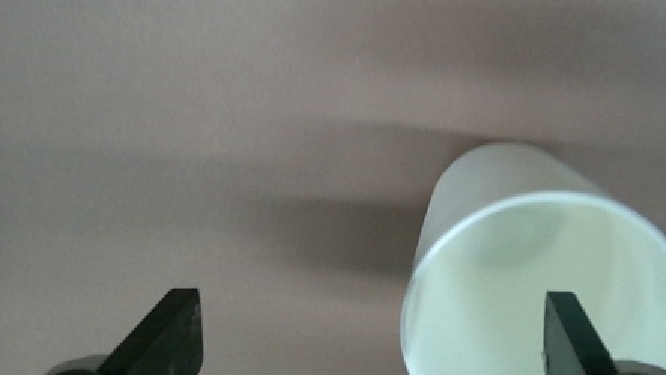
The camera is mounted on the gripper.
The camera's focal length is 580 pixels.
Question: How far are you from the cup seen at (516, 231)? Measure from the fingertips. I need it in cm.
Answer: About 8.8 cm.

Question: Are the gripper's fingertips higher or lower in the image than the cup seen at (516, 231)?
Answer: Lower.

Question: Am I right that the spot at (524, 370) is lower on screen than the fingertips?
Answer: Yes.

